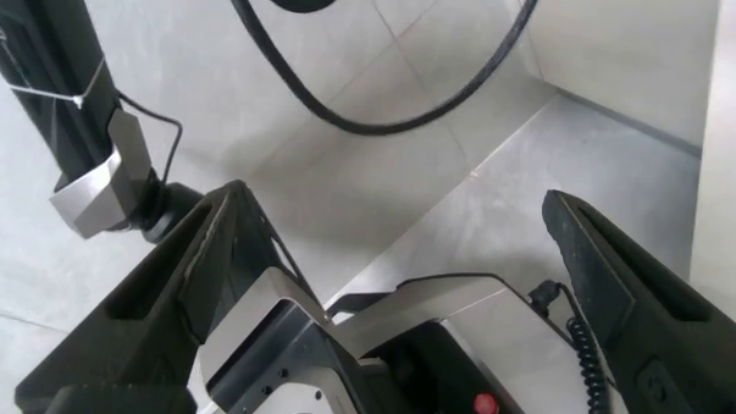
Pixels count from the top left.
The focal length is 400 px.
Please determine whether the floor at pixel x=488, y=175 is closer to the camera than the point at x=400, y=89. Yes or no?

No.

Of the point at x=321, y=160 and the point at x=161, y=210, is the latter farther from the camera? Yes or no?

No.

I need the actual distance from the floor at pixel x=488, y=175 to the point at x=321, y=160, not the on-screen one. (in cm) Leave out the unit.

40.0

